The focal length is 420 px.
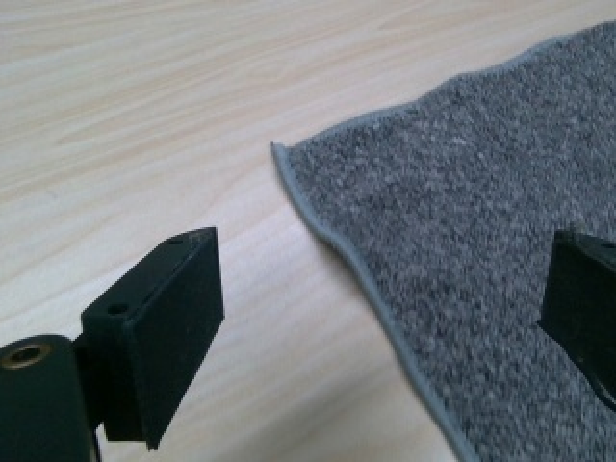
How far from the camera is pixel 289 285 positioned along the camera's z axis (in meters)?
0.16

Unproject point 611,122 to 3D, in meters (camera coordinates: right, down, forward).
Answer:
(0.164, -0.059, 0.210)

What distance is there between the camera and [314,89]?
21.5 centimetres

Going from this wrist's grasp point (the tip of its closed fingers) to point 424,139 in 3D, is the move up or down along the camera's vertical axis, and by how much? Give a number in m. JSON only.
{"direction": "up", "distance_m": 0.052}

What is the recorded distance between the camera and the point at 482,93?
0.710 ft

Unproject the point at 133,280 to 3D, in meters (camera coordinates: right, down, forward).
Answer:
(-0.031, 0.009, 0.077)

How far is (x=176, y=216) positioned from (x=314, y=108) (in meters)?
0.09

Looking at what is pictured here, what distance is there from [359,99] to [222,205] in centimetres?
9.0

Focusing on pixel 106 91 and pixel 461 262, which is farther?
pixel 106 91

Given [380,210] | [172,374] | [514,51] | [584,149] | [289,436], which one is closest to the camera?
[172,374]

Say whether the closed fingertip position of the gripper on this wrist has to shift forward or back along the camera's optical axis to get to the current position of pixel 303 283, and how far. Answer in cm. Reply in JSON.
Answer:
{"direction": "forward", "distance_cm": 5.0}

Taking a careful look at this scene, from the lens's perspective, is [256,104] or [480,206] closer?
[480,206]

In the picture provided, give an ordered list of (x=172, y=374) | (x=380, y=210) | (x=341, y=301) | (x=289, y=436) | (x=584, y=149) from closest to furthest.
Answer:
(x=172, y=374)
(x=289, y=436)
(x=341, y=301)
(x=380, y=210)
(x=584, y=149)

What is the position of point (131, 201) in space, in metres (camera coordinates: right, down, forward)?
(-0.072, -0.012, 0.179)

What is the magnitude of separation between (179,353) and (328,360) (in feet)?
0.26

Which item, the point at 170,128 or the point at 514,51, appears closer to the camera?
the point at 170,128

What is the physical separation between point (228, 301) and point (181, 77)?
0.402ft

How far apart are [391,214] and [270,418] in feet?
0.30

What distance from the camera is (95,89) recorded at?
21.0 cm

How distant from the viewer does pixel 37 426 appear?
0.05 m

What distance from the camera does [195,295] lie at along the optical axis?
0.282 feet

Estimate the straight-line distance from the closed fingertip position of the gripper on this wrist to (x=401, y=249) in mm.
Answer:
61

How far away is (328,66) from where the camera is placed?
0.22 metres

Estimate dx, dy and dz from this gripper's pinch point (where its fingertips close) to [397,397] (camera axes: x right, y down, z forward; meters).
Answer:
(0.011, 0.050, 0.030)

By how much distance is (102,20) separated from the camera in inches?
9.30

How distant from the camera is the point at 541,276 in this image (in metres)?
0.17

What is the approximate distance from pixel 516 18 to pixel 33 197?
0.28 m
